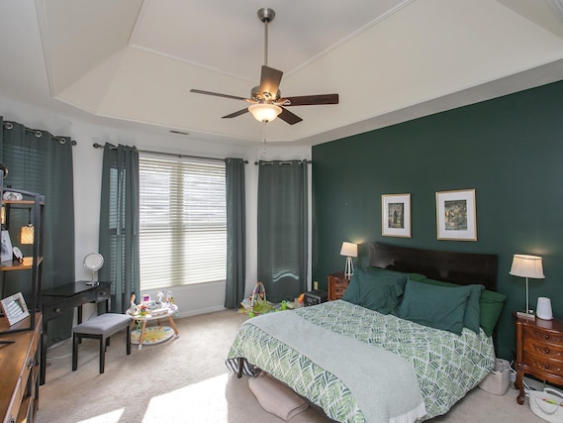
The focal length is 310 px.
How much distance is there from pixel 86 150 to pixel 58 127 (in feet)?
1.25

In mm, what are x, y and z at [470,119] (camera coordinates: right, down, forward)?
(2054, -998, 3320)

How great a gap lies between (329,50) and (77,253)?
3.95 meters

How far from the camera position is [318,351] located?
236cm

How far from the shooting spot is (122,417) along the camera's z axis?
98.4 inches

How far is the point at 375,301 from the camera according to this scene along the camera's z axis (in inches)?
134

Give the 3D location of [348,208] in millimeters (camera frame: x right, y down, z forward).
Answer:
(1037, -45, 4761)

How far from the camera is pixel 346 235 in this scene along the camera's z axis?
189 inches

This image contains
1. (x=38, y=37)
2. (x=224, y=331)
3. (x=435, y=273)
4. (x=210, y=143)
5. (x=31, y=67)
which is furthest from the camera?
(x=210, y=143)

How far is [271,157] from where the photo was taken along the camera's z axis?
552 centimetres

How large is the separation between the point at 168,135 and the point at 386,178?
3226mm

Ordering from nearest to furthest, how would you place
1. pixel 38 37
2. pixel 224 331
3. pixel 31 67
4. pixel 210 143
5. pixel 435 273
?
pixel 38 37
pixel 31 67
pixel 435 273
pixel 224 331
pixel 210 143

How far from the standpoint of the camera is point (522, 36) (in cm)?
245

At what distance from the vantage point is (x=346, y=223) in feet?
15.7

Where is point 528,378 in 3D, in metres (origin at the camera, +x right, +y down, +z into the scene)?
(2.32, 1.57, 2.84)

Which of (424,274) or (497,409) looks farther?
(424,274)

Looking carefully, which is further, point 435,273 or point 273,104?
point 435,273

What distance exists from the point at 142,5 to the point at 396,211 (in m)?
3.52

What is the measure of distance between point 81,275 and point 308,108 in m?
3.73

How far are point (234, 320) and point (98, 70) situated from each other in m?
3.62

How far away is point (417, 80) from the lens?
3.18 meters

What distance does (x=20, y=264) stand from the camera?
7.56ft

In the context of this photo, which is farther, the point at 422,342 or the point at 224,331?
the point at 224,331
